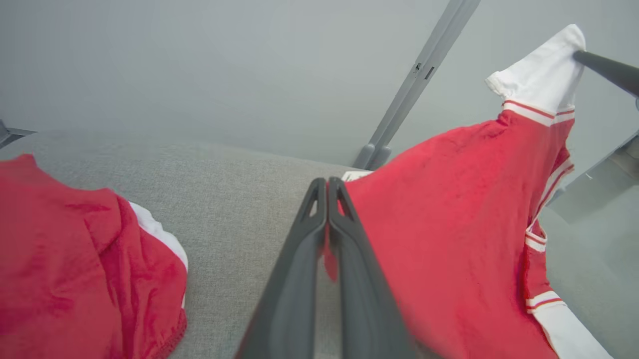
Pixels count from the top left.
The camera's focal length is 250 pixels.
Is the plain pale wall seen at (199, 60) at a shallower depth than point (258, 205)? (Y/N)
N.
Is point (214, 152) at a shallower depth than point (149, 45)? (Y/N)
Y.
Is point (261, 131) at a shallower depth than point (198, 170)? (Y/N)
N.
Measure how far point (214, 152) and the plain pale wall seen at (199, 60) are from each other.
The distance separating point (214, 152) and the plain pale wall seen at (199, 60) is roughly 299 millimeters.
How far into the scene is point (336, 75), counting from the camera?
In this image, the depth of point (336, 75) is roughly 594 millimeters.
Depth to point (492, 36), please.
Point (492, 36) lies at roughly 578 millimeters from the camera.
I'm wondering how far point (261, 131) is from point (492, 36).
In the real scene, point (492, 36) and point (261, 131) are separated by 636 millimeters, point to point.
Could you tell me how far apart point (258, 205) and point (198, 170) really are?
The distance from point (258, 205) to point (198, 170) is 97 millimeters.
